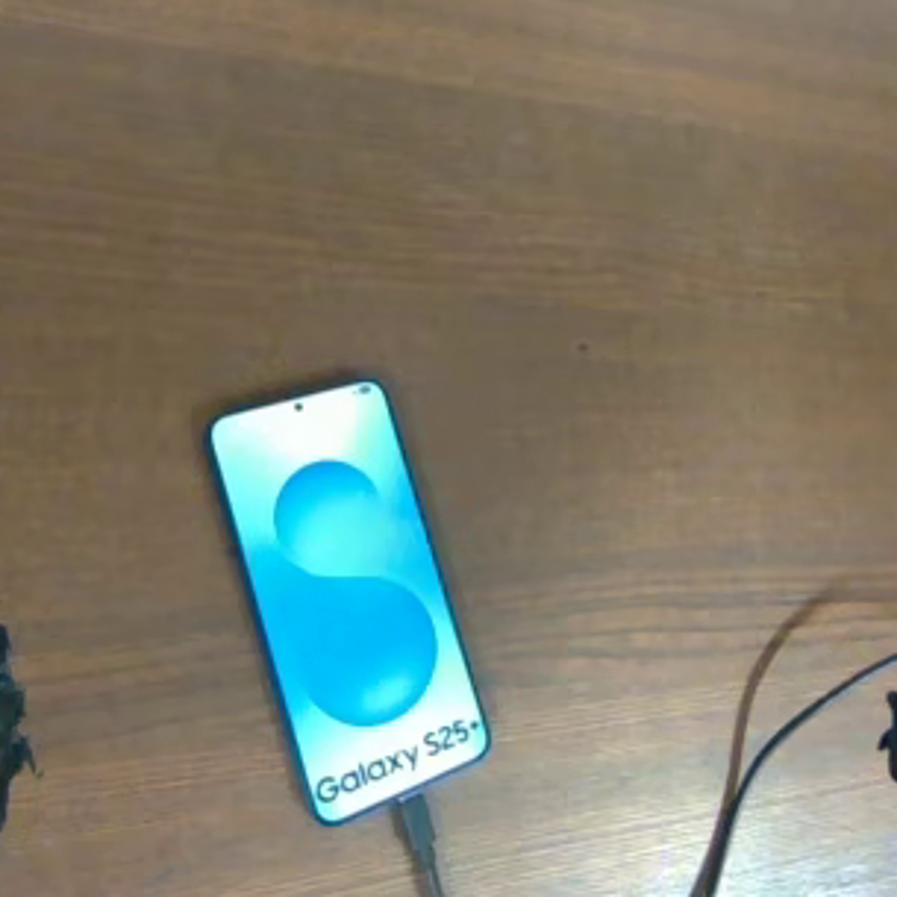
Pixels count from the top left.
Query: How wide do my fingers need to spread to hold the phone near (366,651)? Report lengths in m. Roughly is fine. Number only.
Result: 0.07
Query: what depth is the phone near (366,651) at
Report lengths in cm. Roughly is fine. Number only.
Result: 37
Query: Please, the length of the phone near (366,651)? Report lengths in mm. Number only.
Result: 158
